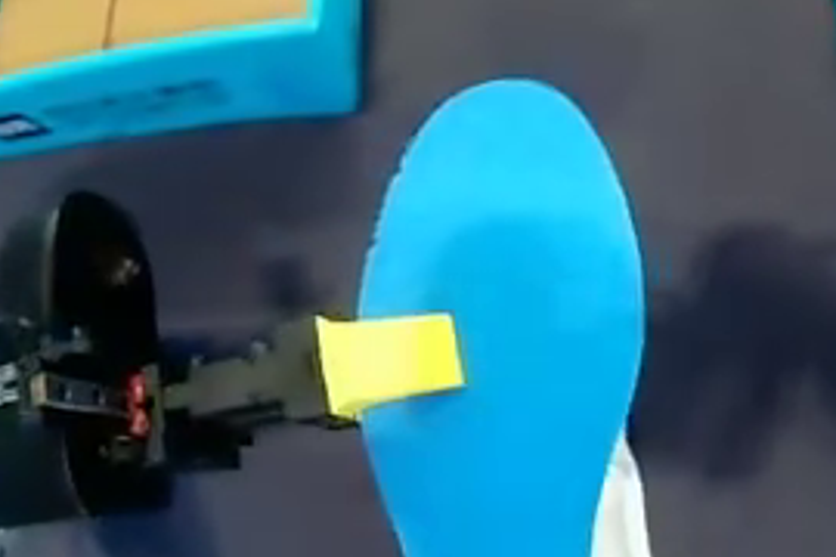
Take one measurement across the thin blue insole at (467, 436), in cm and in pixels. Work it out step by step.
Actual size ≈ 7.6 cm
Endpoints: (366, 436), (617, 436)
Size in the image = 617 - 366 = 251 px
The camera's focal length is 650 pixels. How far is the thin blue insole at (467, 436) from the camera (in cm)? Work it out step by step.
Depth = focal length × actual size / size in the image = 650 × 7.6 / 251 = 19.7 cm
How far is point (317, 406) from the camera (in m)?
0.170
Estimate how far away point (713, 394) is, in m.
0.457
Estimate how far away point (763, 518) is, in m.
0.460
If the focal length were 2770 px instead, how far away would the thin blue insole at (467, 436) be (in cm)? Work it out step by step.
Depth = focal length × actual size / size in the image = 2770 × 7.6 / 251 = 83.9 cm
